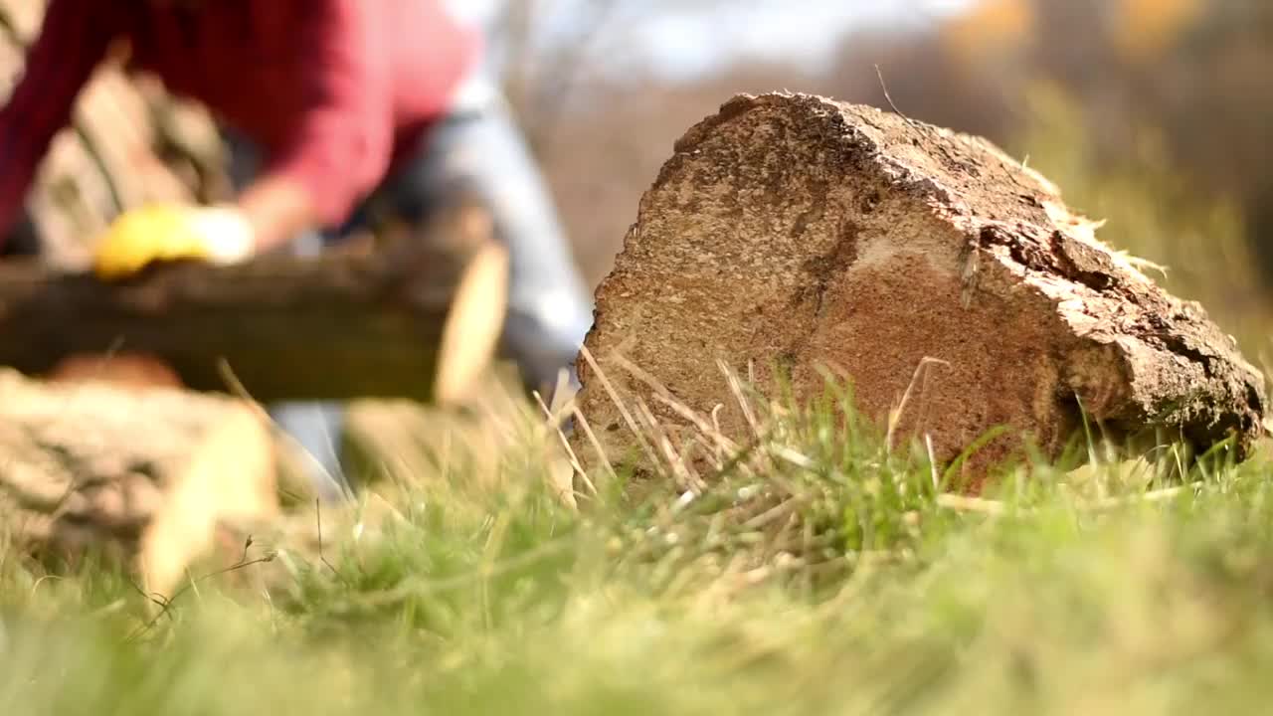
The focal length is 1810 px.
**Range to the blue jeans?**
about 220 centimeters

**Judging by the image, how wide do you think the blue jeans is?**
about 50 centimeters

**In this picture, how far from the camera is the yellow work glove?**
about 194 centimeters

